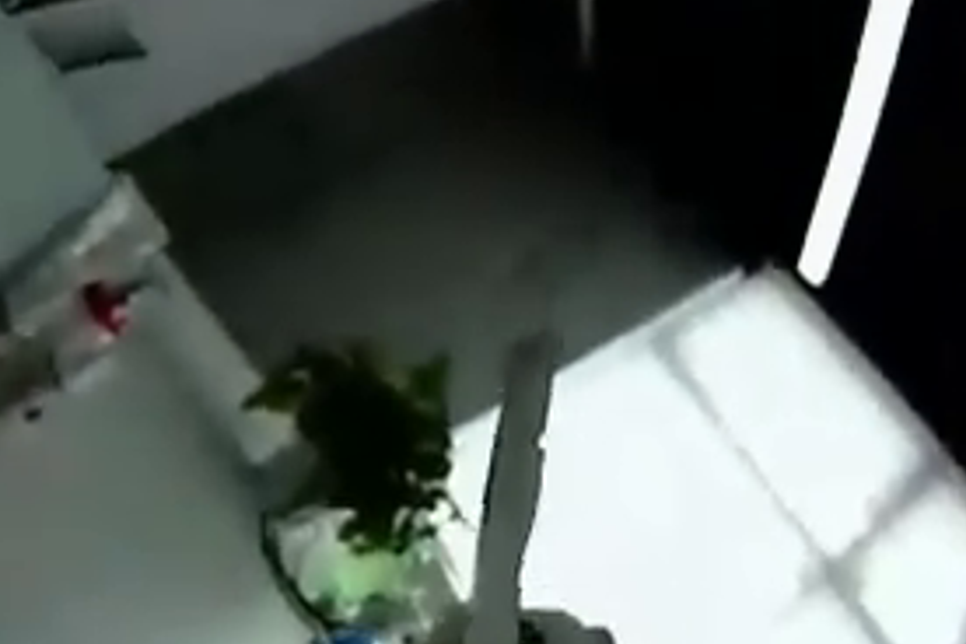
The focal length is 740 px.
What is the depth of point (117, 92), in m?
2.62
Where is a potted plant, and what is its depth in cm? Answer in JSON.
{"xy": [362, 509], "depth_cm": 111.0}
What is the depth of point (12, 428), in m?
0.45
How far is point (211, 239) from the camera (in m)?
3.26
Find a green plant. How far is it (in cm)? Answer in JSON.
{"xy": [369, 421], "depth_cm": 113.1}
